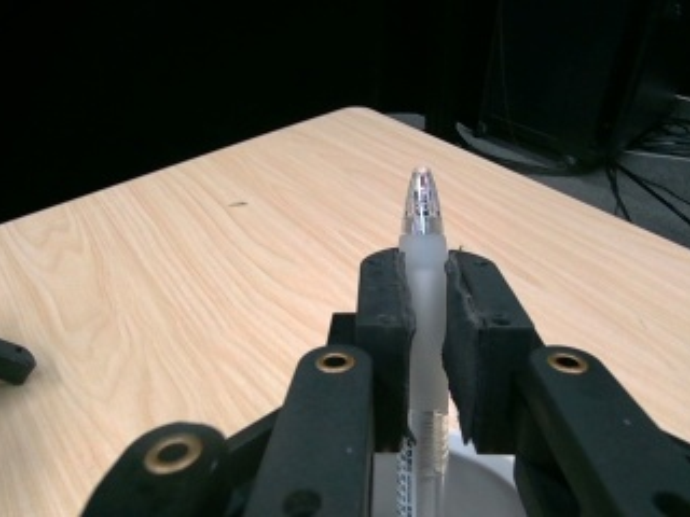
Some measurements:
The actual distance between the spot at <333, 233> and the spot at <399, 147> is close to 16.2 cm.
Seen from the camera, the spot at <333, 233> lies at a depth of 37.0 cm.
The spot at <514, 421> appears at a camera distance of 7.4 cm.
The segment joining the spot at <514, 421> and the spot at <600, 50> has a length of 157.0 cm.
